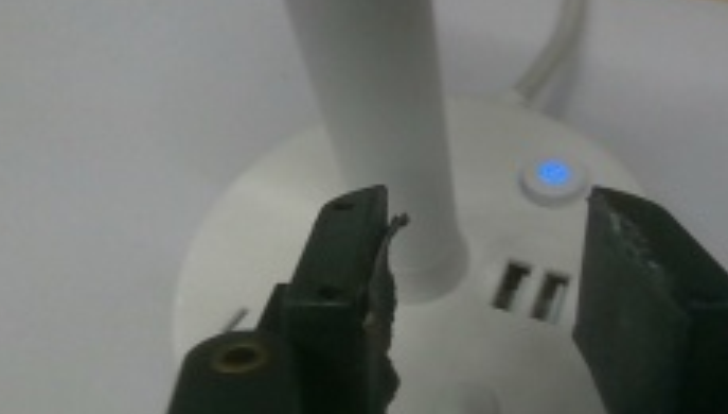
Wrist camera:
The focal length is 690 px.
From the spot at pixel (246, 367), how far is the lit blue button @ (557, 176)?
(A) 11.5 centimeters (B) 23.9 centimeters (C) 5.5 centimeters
(A)
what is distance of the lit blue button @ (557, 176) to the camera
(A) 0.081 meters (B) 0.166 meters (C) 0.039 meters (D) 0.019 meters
(B)
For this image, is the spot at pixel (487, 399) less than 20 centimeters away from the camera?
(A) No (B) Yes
(B)
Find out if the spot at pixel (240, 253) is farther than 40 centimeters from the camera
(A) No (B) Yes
(A)
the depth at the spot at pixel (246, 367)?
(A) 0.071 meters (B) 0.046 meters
(A)
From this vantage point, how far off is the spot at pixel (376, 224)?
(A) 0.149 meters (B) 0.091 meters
(B)
